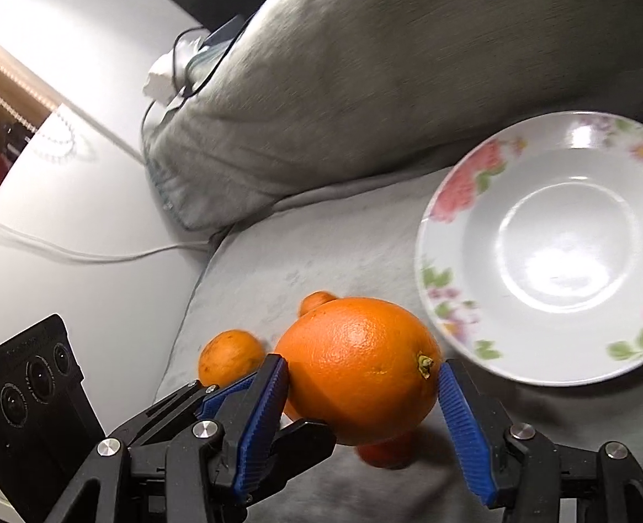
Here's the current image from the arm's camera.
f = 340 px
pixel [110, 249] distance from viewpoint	46 cm
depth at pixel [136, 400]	45 cm
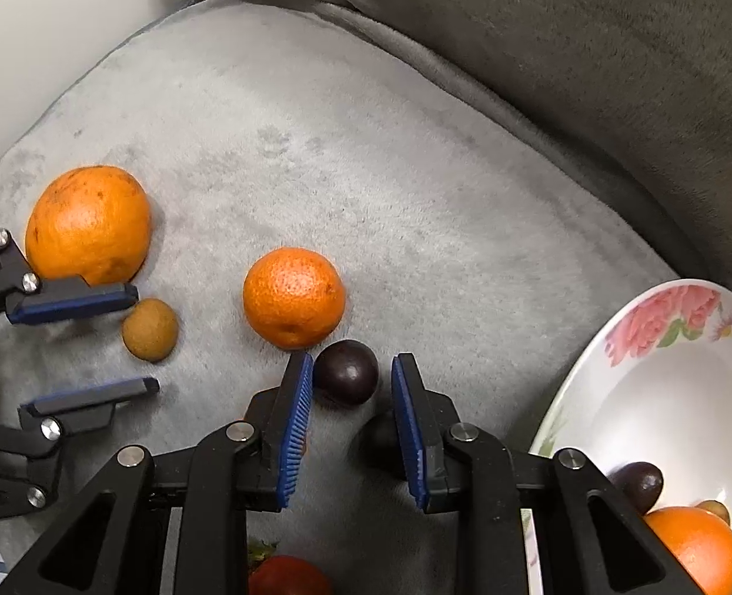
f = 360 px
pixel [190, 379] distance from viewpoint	14 cm
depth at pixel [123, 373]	14 cm
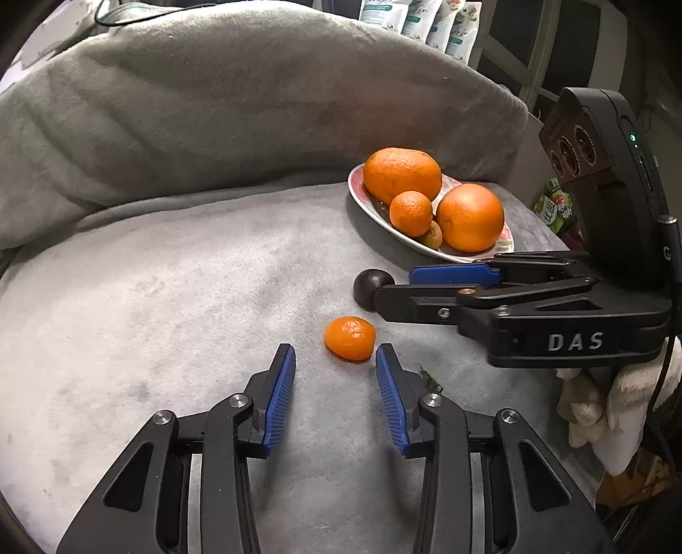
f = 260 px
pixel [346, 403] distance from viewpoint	13 cm
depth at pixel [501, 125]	32 cm
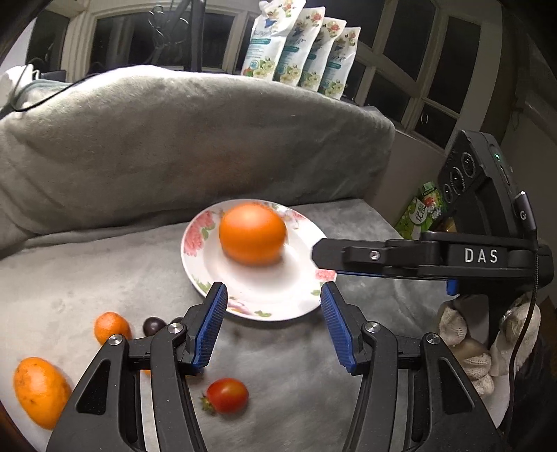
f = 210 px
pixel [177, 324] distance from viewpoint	8 cm
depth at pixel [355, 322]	8 cm
